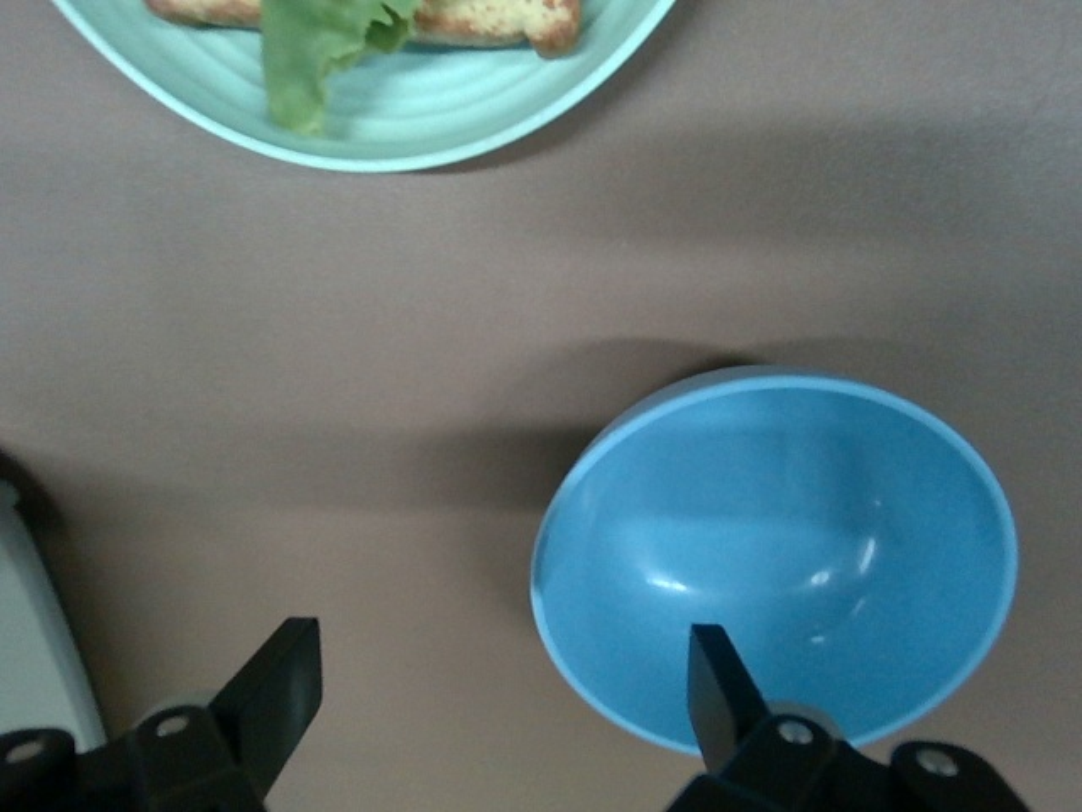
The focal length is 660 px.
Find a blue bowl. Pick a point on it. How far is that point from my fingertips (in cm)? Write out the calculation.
Where the fingertips would meet: at (505, 661), depth ~ 16.4 cm
Blue bowl: at (802, 511), depth ~ 23.6 cm
Ahead = object depth - fingertip depth = 23.6 - 16.4 = 7.2 cm
Right of the fingertips ~ 10.3 cm
Down from the fingertips ~ -2.7 cm
Straight-line distance = sqrt(ahead**2 + right**2 + down**2) = sqrt(7.2**2 + 10.3**2 + (-2.7)**2) = 12.9 cm
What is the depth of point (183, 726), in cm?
10.5
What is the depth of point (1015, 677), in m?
0.26
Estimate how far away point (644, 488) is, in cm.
23.8
